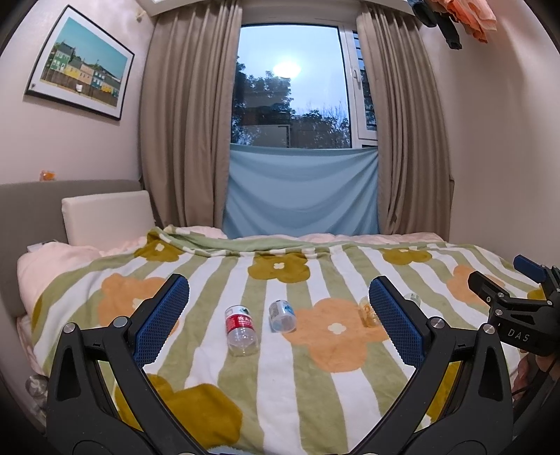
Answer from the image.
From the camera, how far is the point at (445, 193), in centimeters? 118.0 cm
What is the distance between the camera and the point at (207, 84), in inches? 41.9 in
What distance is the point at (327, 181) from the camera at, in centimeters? 139.4 cm
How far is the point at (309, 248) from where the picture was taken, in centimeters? 91.7 cm
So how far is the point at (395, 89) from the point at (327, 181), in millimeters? 807 mm
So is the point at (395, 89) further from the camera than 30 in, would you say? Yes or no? yes
